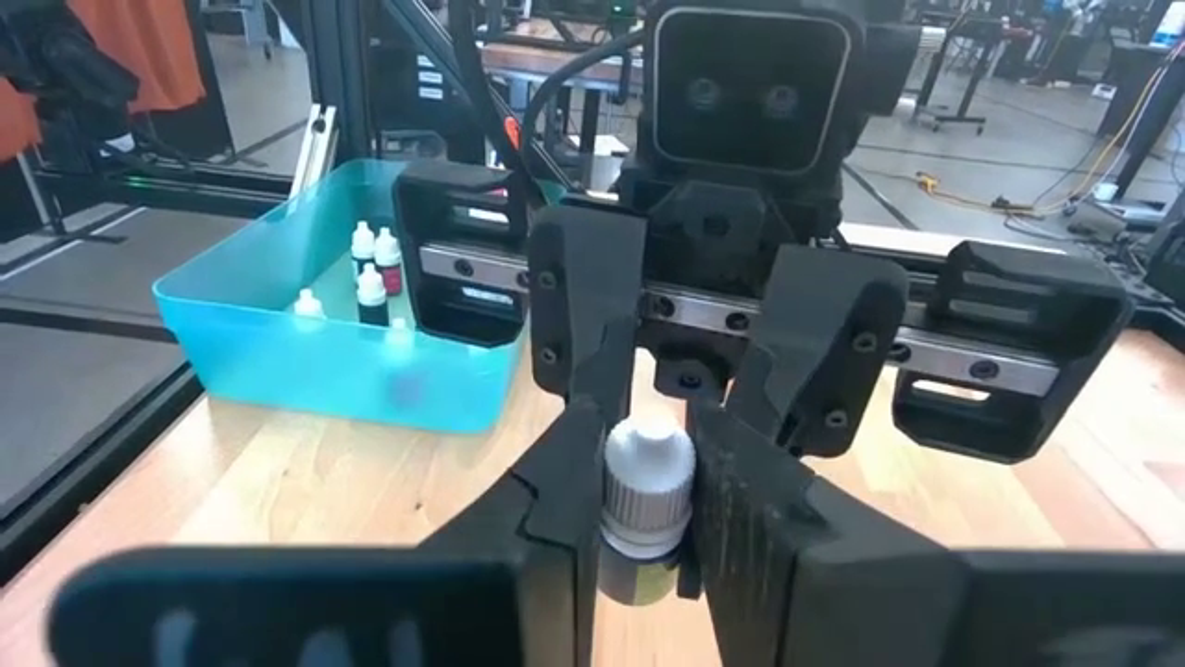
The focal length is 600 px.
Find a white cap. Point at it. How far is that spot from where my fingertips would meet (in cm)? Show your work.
Where the fingertips would meet: at (648, 432), depth: about 10.9 cm
White cap: at (648, 443), depth: about 9.3 cm
Ahead = object depth - fingertip depth = 9.3 - 10.9 = -1.6 cm
Right of the fingertips: about -0.1 cm
Down from the fingertips: about -0.1 cm
Total distance = sqrt(ahead^2 + right^2 + down^2) = sqrt((-1.6)^2 + (-0.1)^2 + (-0.1)^2) = 1.6 cm
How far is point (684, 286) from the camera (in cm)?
17.3
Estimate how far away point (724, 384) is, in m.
0.18
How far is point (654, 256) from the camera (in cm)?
17.2
